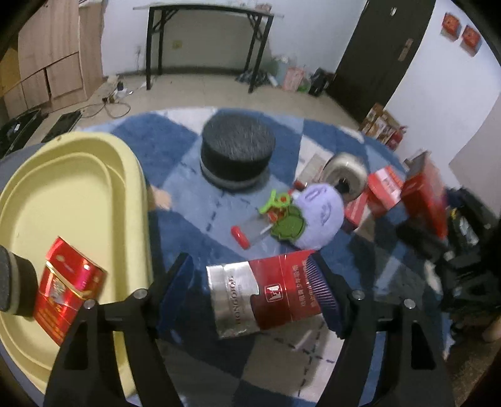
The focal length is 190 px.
**Question:** Any idea how wide the bigger black puck is? Give it in centimetres.
**Answer:** 6.0 cm

**Question:** Which is at a greater distance from the camera, the red-and-silver cigarette pack or the round metal tin?
**Answer:** The round metal tin

**Question:** How far do you reckon the purple plush toy at (316, 216) is from the red-and-silver cigarette pack at (266, 294)? Give it in centimetres.
**Answer:** 7.6 cm

